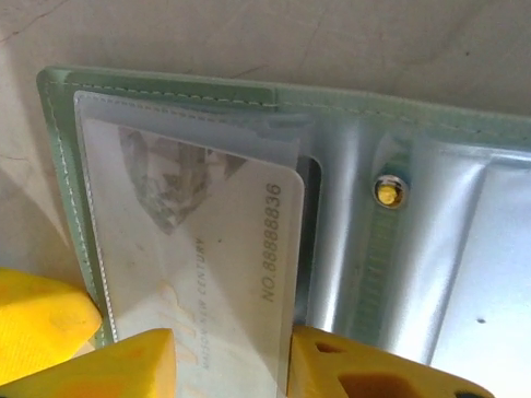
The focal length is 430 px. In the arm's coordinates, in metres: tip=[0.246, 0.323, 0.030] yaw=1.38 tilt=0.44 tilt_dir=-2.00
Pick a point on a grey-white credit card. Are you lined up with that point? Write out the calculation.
Grey-white credit card: at (204, 244)
Where the gripper would land: (240, 332)
Error right in the picture ≈ -0.008 m
Error up in the picture ≈ 0.021 m
Picture right, in the arm's axes = (cos(yaw), sin(yaw)) = (cos(1.38), sin(1.38)) = (0.190, 0.982)
Picture up, in the arm's axes = (-sin(yaw), cos(yaw)) = (-0.982, 0.190)
Move = error right × picture right + error up × picture up = -0.008 × (0.190, 0.982) + 0.021 × (-0.982, 0.190) = (-0.022, -0.004) m
Target = tip + move = (0.246, 0.323) + (-0.022, -0.004) = (0.224, 0.319) m
Distance to move = √((-0.022)² + (-0.004)²) = 0.022 m
Lined up (within 0.02 m)? 0.022 ≥ 0.02, so no
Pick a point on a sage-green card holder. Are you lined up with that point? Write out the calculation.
Sage-green card holder: at (159, 91)
Where the gripper would land: (240, 332)
Error right in the picture ≈ -0.023 m
Error up in the picture ≈ 0.053 m
Picture right, in the arm's axes = (cos(yaw), sin(yaw)) = (cos(1.38), sin(1.38)) = (0.190, 0.982)
Picture up, in the arm's axes = (-sin(yaw), cos(yaw)) = (-0.982, 0.190)
Move = error right × picture right + error up × picture up = -0.023 × (0.190, 0.982) + 0.053 × (-0.982, 0.190) = (-0.056, -0.013) m
Target = tip + move = (0.246, 0.323) + (-0.056, -0.013) = (0.190, 0.310) m
Distance to move = √((-0.056)² + (-0.013)²) = 0.057 m
Lined up (within 0.02 m)? 0.057 ≥ 0.02, so no
